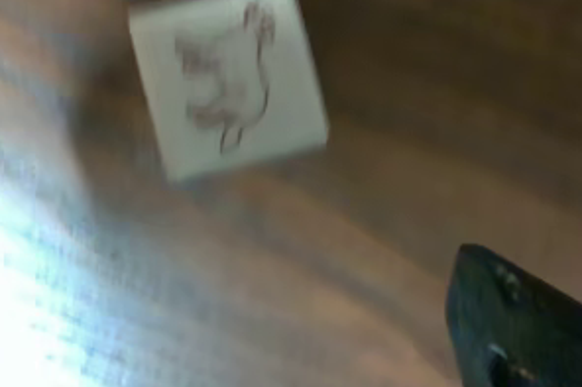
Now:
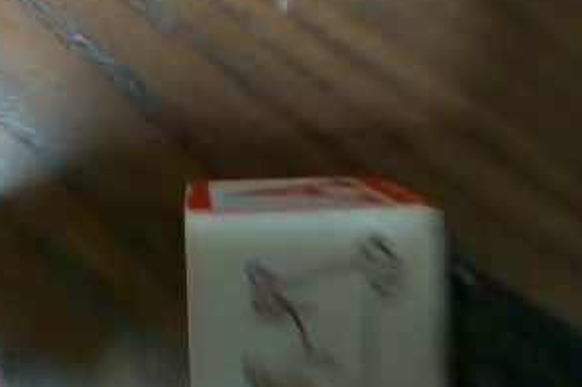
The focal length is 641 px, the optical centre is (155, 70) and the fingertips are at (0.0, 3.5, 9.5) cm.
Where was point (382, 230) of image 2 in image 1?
out of view
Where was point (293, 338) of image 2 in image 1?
[214, 82]
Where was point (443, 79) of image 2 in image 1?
out of view
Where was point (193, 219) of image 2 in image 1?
[133, 23]
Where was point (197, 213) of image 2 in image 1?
[136, 21]
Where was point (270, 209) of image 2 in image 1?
[181, 4]
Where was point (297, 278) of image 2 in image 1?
[208, 44]
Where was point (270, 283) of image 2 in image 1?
[191, 52]
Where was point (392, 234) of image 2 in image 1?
out of view
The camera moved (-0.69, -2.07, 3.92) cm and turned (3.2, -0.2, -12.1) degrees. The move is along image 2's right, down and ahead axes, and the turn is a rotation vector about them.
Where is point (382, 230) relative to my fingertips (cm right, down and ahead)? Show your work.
Same point in image 1: out of view, so can't triangulate
Depth ≈ 7.5 cm
Right of the camera = (x − centre x) × depth / focal length = (382 − 155) × 7.5 / 641 = 2.7 cm
Down from the camera = (y − centre y) × depth / focal length = (230 − 70) × 7.5 / 641 = 1.9 cm
Offset = (right, down, depth) − fingertips = (2.7, 1.9, 7.5) − (0.0, 3.5, 9.5) = (2.7, -1.6, -2.0) cm
Would closing now pinch that exact spot? no
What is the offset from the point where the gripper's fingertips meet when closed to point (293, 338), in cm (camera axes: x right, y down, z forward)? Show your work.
Same point in image 1: (214, 82)
Lens distortion: small
With the camera's turn undone = (214, 82) rotated by (-3.2, 0.2, 12.1) degrees = (209, 130)
Disparity in y = 130 − 338 = -208 px
Pixels from centre = 130 − 70 = 60 px
Depth = (focal length × move down − pixels from centre × move ahead) / disparity = (641 × (-2.07) − 60 × 3.92) / (-208) = (-1326.87 − 235.2) / (-208) = -1562.07 / (-208) = 7.5 cm
Right of the camera = (x − centre x) × depth / focal length = (293 − 155) × 7.5 / 641 = 1.6 cm
Down from the camera = (y − centre y) × depth / focal length = (338 − 70) × 7.5 / 641 = 3.1 cm
Offset = (right, down, depth) − fingertips = (1.6, 3.1, 7.5) − (0.0, 3.5, 9.5) = (1.6, -0.4, -2.0) cm
Would closing now pinch that exact spot? maybe
